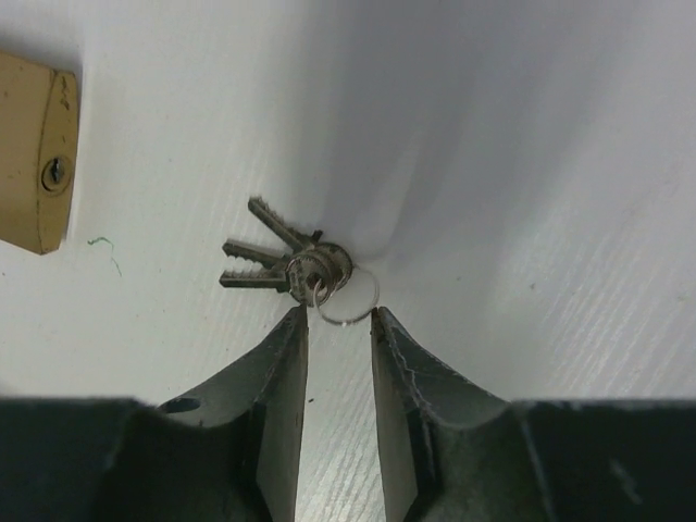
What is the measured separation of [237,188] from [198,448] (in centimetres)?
12.8

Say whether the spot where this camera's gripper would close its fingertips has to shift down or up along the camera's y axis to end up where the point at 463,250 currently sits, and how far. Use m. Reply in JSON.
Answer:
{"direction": "up", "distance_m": 0.021}

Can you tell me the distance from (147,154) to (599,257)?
0.156 m

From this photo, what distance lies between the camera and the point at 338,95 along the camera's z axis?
0.148 metres

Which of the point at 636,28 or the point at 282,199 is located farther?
the point at 282,199

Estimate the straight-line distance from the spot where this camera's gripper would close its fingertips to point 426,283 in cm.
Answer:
3.4

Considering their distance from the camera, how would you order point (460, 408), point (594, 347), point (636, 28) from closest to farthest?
point (460, 408) → point (636, 28) → point (594, 347)

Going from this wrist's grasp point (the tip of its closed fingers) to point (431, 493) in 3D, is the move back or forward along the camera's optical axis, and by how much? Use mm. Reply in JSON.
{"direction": "back", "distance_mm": 92}

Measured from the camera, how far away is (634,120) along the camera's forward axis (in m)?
0.135

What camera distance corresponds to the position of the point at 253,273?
0.562 feet

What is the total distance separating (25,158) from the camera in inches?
6.10

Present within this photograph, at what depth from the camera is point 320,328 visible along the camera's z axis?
17.4 cm

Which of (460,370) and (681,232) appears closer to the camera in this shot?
(681,232)

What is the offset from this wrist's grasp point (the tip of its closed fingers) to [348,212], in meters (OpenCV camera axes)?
(0.003, -0.034, 0.009)

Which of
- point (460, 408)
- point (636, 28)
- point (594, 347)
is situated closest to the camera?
point (460, 408)

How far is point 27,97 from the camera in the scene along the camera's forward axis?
15.0cm

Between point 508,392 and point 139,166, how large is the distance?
0.154 metres

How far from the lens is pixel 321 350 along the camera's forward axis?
0.176m

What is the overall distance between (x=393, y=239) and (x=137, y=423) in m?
0.130

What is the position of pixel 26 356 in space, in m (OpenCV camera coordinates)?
(-0.142, 0.042, 0.204)

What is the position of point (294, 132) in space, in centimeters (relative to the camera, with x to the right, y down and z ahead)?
(-1.8, -4.2, 15.3)

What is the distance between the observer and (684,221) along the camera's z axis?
0.141 m

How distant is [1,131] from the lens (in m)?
0.154

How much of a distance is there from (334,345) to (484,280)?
0.194ft

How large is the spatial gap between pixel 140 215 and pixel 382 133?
0.094m

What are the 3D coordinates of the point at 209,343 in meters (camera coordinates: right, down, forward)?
(-0.055, 0.032, 0.184)

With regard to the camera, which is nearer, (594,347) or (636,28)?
(636,28)
